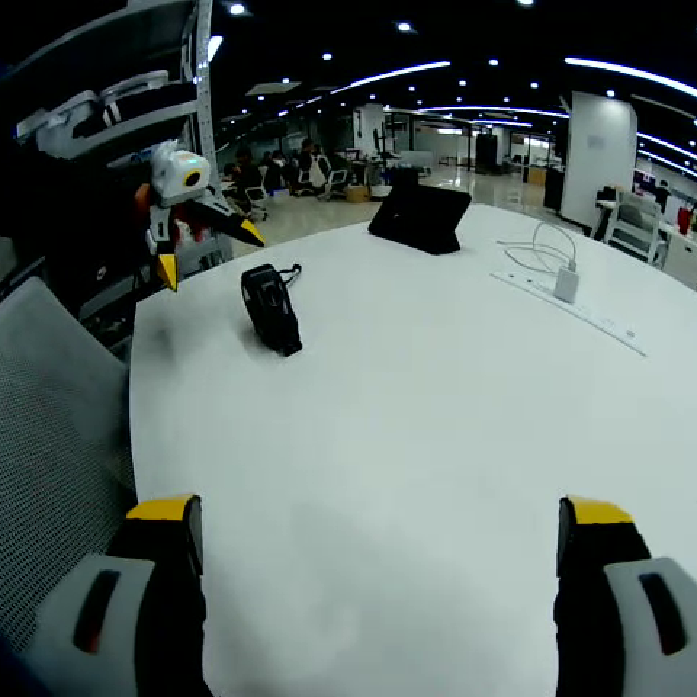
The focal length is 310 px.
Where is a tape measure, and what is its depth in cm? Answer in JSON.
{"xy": [272, 308], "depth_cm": 32.8}
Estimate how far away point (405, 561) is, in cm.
17.2
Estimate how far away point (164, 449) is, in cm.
24.3
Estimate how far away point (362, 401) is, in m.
0.289
